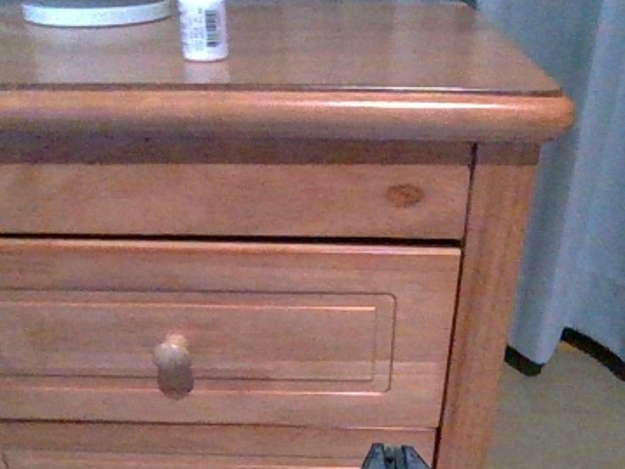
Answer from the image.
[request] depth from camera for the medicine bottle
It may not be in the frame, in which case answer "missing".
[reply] 18.1 inches
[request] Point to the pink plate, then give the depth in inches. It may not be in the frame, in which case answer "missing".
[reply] missing
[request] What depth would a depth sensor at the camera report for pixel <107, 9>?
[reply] 24.5 inches
